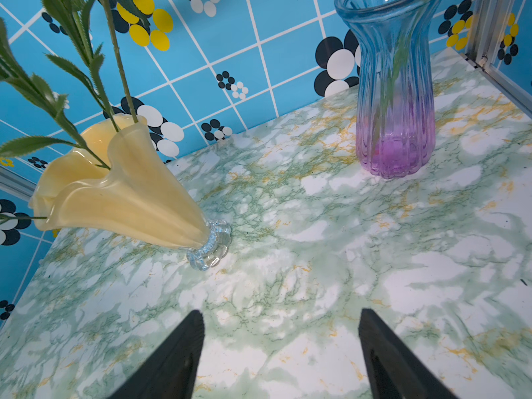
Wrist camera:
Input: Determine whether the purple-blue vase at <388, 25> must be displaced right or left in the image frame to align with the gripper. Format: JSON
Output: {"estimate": "left"}
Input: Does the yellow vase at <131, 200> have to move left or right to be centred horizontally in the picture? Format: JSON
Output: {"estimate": "right"}
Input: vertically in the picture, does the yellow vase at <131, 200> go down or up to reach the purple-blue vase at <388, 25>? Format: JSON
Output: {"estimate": "up"}
